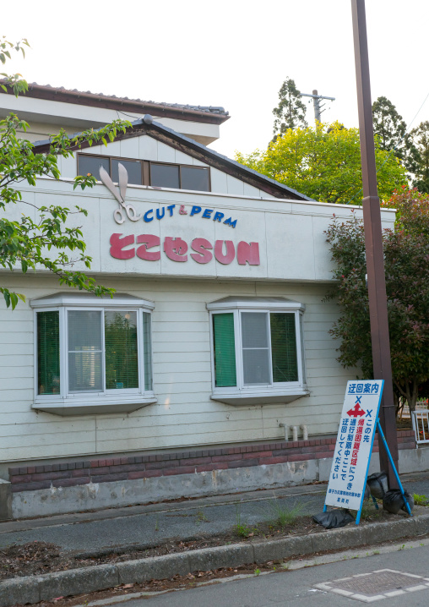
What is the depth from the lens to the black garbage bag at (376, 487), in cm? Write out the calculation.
Opposite edges: (380, 471), (380, 499)
Real span across the view ≈ 34.7 cm
Apparent span = 499 - 471 = 28 px
Focal length ≈ 620 px
Depth = focal length × real span / apparent span = 620 × 34.7 / 28 = 768.4 cm
